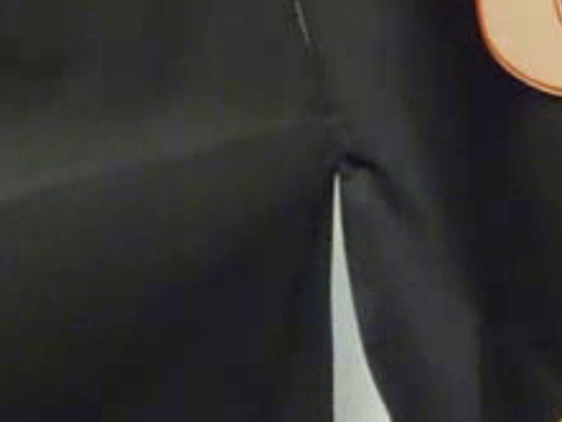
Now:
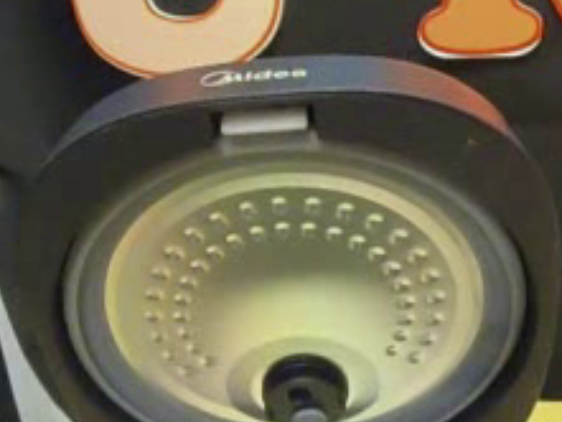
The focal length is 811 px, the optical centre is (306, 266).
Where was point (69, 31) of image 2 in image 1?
[468, 37]
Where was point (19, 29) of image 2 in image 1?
[401, 28]
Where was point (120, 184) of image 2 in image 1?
out of view
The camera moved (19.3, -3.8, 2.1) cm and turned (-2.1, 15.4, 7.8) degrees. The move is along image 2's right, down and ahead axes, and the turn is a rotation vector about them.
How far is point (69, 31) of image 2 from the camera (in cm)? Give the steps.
Same point in image 1: (468, 37)
Lens distortion: too large to triangulate
Estimated depth ≈ 95.6 cm
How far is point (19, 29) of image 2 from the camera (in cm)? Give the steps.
Same point in image 1: (401, 28)
Lens distortion: too large to triangulate
Estimated depth ≈ 97.5 cm
